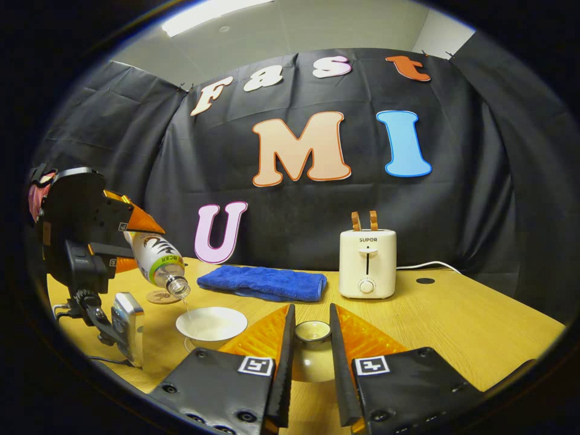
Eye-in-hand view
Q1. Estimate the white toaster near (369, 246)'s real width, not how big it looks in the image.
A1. roughly 12.4cm

